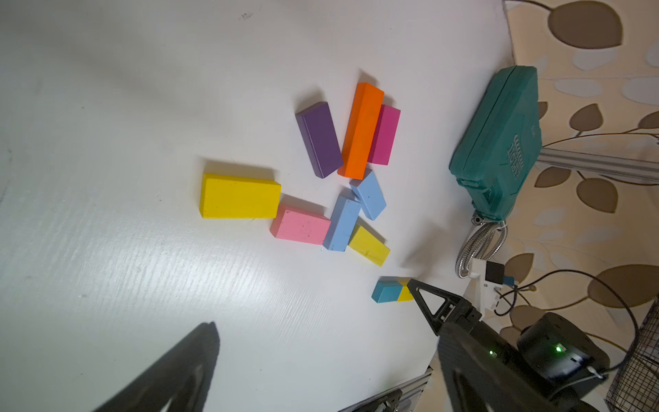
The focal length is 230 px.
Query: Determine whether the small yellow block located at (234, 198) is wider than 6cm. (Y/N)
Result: N
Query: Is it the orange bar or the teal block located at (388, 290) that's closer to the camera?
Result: the orange bar
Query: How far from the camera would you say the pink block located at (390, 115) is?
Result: 25.3cm
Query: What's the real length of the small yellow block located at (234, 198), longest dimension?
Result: 5.9cm
